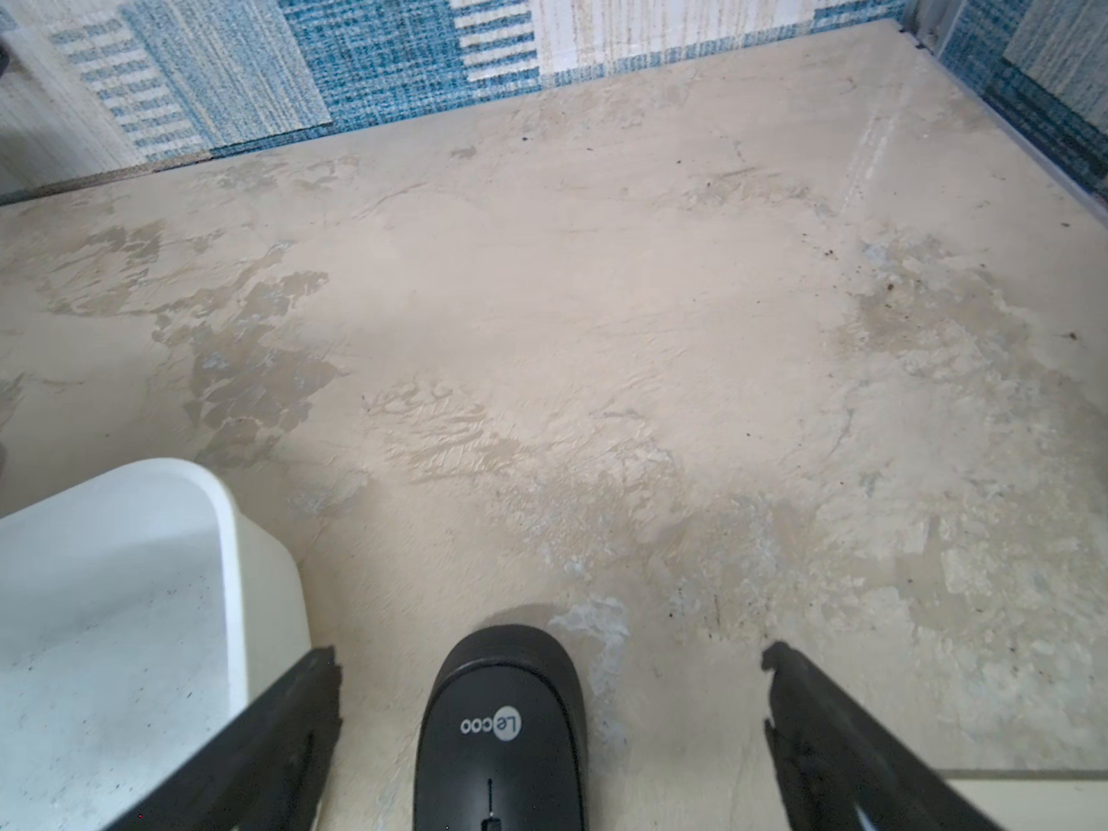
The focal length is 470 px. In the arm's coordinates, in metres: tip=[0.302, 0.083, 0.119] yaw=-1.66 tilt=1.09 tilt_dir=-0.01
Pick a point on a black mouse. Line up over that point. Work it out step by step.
Black mouse: at (502, 745)
Where the gripper would land: (592, 722)
Offset right in the picture ≈ -0.028 m
Offset up in the picture ≈ -0.008 m
Picture right, in the arm's axes = (cos(yaw), sin(yaw)) = (cos(-1.66), sin(-1.66)) = (-0.089, -0.996)
Picture up, in the arm's axes = (-sin(yaw), cos(yaw)) = (0.996, -0.089)
Move = offset right · picture right + offset up · picture up = -0.028 · (-0.089, -0.996) + (-0.008) · (0.996, -0.089) = (-0.005, 0.029) m
Target = tip + move = (0.302, 0.083) + (-0.005, 0.029) = (0.297, 0.112) m
Length of the move = √((-0.005)² + 0.029²) = 0.029 m
Lined up already (within 0.02 m)? 0.029 ≥ 0.02, so no
